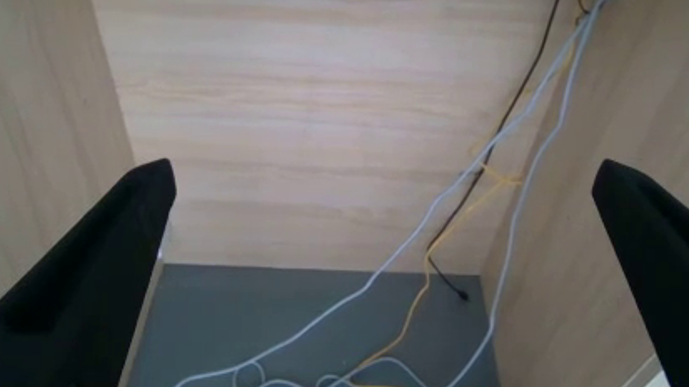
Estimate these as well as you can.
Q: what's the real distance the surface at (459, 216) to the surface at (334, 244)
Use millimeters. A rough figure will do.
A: 276mm
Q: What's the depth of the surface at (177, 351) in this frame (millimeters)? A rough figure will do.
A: 1153mm
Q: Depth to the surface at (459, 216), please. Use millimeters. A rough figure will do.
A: 1157mm
